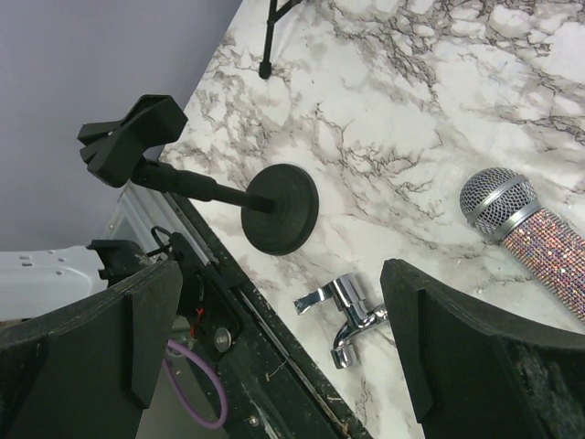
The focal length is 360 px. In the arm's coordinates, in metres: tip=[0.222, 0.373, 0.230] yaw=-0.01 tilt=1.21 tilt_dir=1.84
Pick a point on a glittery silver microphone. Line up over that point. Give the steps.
Glittery silver microphone: at (498, 200)
Spot straight below the gripper: (433, 290)
Offset right in the picture ≈ 0.066 m
Offset up in the picture ≈ 0.057 m
Picture right, in the arm's axes = (cos(yaw), sin(yaw)) = (cos(-0.01), sin(-0.01)) = (1.000, -0.010)
Picture up, in the arm's axes = (-sin(yaw), cos(yaw)) = (0.010, 1.000)
Move = offset right · picture right + offset up · picture up = 0.066 · (1.000, -0.010) + 0.057 · (0.010, 1.000) = (0.067, 0.056) m
New position = tip + move = (0.222, 0.373) + (0.067, 0.056) = (0.289, 0.429) m
Distance to move = √(0.067² + 0.056²) = 0.087 m
Lined up before moving (within 0.02 m)? 0.087 ≥ 0.02, so no
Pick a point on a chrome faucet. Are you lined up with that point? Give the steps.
Chrome faucet: at (348, 296)
Spot straight below the gripper: (433, 290)
Offset right in the picture ≈ -0.071 m
Offset up in the picture ≈ -0.004 m
Picture right, in the arm's axes = (cos(yaw), sin(yaw)) = (cos(-0.01), sin(-0.01)) = (1.000, -0.010)
Picture up, in the arm's axes = (-sin(yaw), cos(yaw)) = (0.010, 1.000)
Move = offset right · picture right + offset up · picture up = -0.071 · (1.000, -0.010) + (-0.004) · (0.010, 1.000) = (-0.071, -0.003) m
New position = tip + move = (0.222, 0.373) + (-0.071, -0.003) = (0.151, 0.370) m
Distance to move = √((-0.071)² + (-0.003)²) = 0.071 m
Lined up (within 0.02 m)? 0.071 ≥ 0.02, so no
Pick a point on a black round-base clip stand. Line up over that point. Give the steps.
Black round-base clip stand: at (279, 203)
Spot straight below the gripper: (433, 290)
Offset right in the picture ≈ -0.156 m
Offset up in the picture ≈ 0.104 m
Picture right, in the arm's axes = (cos(yaw), sin(yaw)) = (cos(-0.01), sin(-0.01)) = (1.000, -0.010)
Picture up, in the arm's axes = (-sin(yaw), cos(yaw)) = (0.010, 1.000)
Move = offset right · picture right + offset up · picture up = -0.156 · (1.000, -0.010) + 0.104 · (0.010, 1.000) = (-0.155, 0.106) m
New position = tip + move = (0.222, 0.373) + (-0.155, 0.106) = (0.067, 0.479) m
Distance to move = √((-0.155)² + 0.106²) = 0.188 m
Lined up before moving (within 0.02 m)? 0.188 ≥ 0.02, so no
